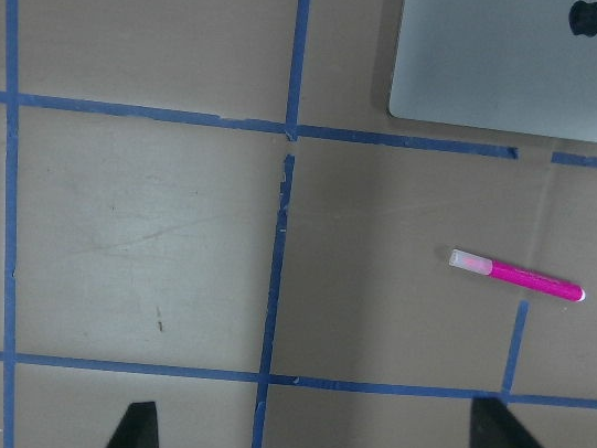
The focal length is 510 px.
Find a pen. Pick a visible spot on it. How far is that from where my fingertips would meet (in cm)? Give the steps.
Where the fingertips would meet: at (310, 410), depth ≈ 16.0 cm
Pen: at (516, 276), depth ≈ 47.6 cm
Ahead = object depth - fingertip depth = 47.6 - 16.0 = 31.6 cm
Right of the fingertips ≈ 21.6 cm
Down from the fingertips ≈ -1.2 cm
Total distance = sqrt(ahead^2 + right^2 + down^2) = sqrt(31.6^2 + 21.6^2 + (-1.2)^2) = 38.3 cm
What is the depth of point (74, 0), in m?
0.424
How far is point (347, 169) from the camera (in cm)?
46.1
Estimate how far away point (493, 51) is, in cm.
43.5
